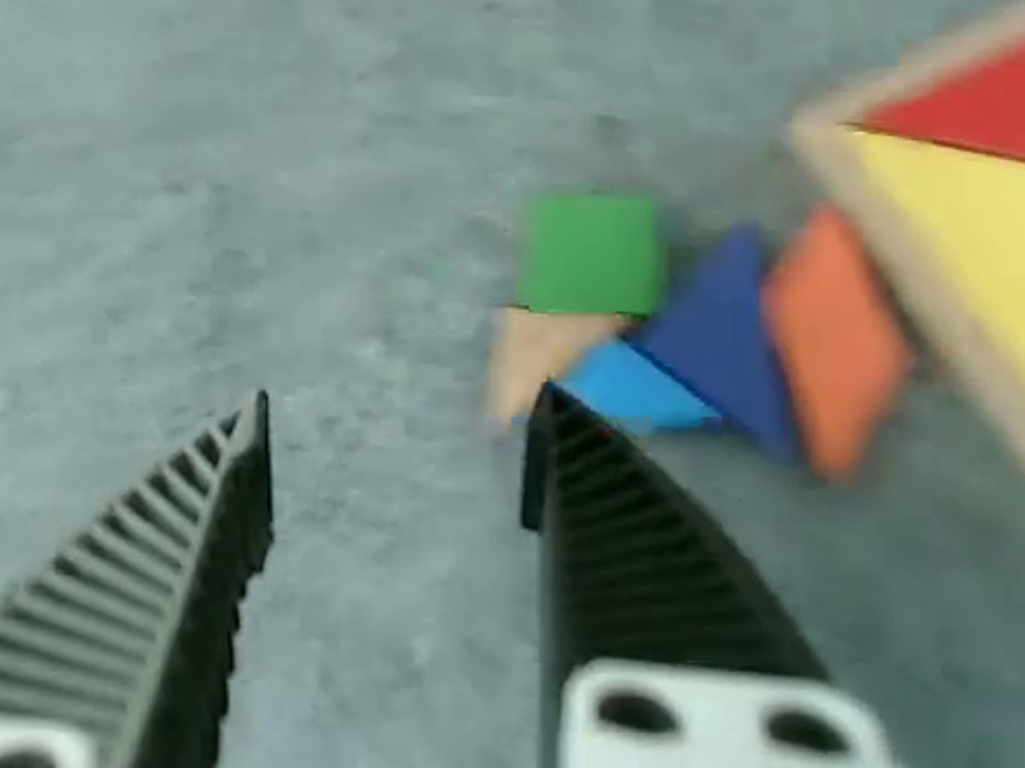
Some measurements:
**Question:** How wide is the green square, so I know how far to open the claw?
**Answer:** 3.4 centimetres

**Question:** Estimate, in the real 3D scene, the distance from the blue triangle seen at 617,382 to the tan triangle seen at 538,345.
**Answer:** 2.2 centimetres

